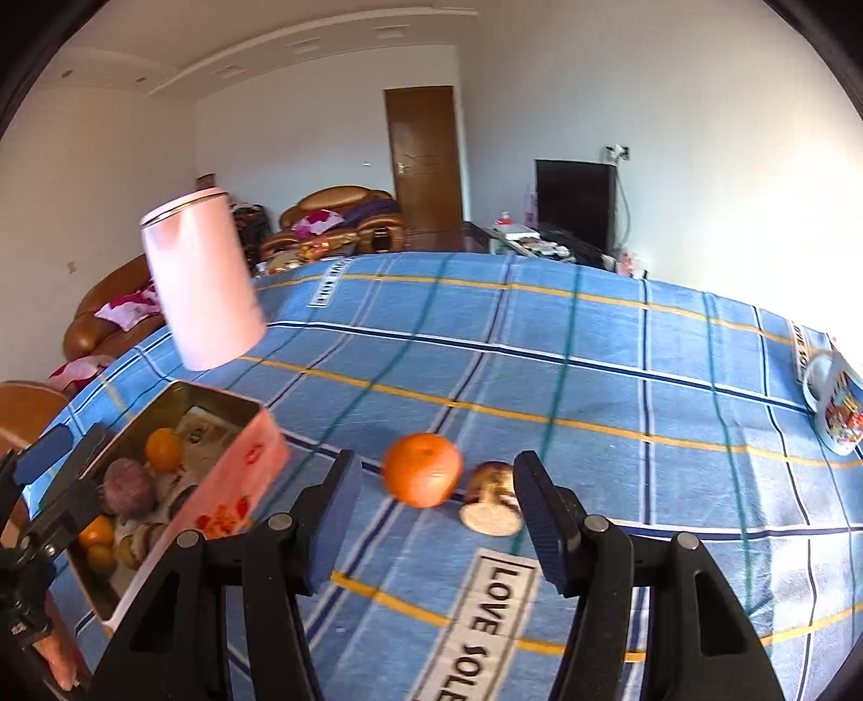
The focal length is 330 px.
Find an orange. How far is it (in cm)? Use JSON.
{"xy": [420, 466], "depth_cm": 17.9}
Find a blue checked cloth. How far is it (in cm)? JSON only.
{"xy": [657, 400], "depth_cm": 23.8}
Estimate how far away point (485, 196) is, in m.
3.35
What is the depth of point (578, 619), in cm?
4.6
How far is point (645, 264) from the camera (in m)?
1.27
